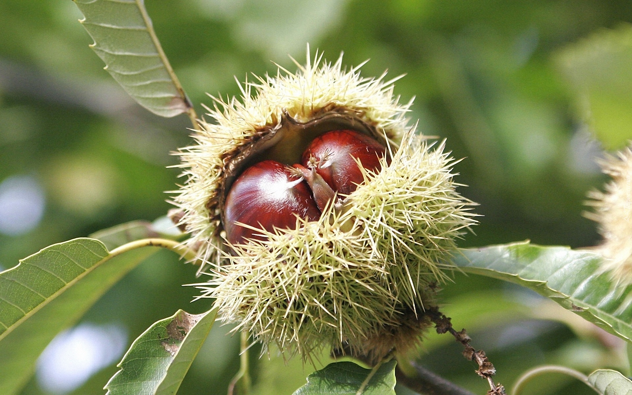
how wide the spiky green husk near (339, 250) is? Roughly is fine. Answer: Approximately 8 centimeters.
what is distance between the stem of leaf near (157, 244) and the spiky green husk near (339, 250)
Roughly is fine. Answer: About 7 centimeters.
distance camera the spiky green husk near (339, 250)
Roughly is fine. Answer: Roughly 22 centimeters.
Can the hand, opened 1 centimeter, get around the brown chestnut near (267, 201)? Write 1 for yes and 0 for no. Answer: 0
